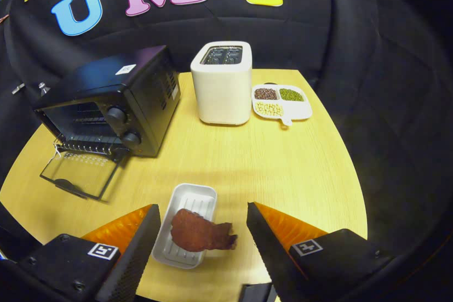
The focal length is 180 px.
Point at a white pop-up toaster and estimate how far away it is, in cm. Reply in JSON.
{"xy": [223, 86], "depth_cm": 33.5}
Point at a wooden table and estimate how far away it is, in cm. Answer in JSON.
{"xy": [284, 166], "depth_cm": 30.4}
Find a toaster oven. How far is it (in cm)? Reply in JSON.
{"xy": [108, 105], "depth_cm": 27.0}
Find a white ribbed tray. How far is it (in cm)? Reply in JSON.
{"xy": [187, 204], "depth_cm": 26.9}
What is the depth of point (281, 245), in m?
0.073
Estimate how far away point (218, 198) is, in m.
0.283
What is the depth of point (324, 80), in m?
0.759
